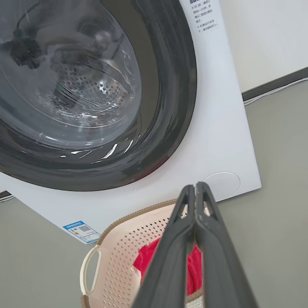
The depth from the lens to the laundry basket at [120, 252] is 0.534 m.
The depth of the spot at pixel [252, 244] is 0.439 m.
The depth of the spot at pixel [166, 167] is 0.480 m.
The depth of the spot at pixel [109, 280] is 0.501 m.
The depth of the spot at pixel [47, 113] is 0.481 m.
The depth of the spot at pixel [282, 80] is 0.694 m.
